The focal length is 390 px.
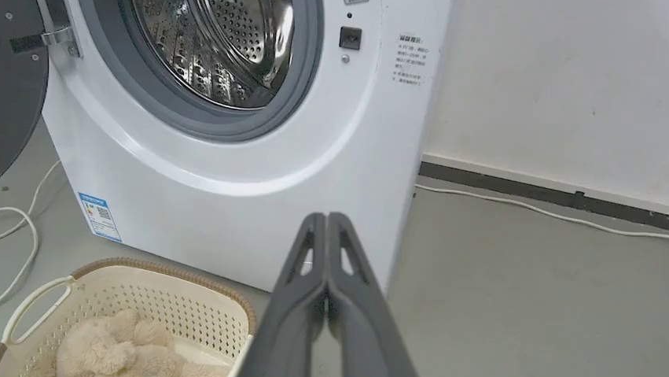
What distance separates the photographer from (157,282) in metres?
0.570

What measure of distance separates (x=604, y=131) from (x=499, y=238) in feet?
1.068

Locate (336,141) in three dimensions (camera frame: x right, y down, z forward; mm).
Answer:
(2, -58, 477)

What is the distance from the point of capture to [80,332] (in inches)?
19.35

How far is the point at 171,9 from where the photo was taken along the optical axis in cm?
63.3

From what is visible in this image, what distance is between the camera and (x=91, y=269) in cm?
54.3

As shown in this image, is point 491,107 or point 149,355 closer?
point 149,355

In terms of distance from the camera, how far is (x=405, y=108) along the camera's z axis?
41.4 cm

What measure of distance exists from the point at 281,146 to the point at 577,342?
61.6cm

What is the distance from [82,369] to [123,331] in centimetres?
6.8

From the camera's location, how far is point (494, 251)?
0.850 m

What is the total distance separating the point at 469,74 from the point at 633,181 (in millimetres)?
456

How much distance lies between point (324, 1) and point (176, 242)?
487 mm

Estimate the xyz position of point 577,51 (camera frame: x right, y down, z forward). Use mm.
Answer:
(490, -277, 800)

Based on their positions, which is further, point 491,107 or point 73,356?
point 491,107

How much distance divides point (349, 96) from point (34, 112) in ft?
1.436

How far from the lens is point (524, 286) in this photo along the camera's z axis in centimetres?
77.6

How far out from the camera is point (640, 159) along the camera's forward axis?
0.876 meters

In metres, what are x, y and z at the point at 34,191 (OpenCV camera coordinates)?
(-0.746, 0.007, 0.915)

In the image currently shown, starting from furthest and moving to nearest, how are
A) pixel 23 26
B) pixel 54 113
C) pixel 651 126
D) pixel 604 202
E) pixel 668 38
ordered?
pixel 604 202 → pixel 651 126 → pixel 668 38 → pixel 54 113 → pixel 23 26

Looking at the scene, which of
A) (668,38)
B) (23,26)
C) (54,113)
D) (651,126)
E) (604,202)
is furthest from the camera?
(604,202)

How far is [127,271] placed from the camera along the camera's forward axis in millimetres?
565
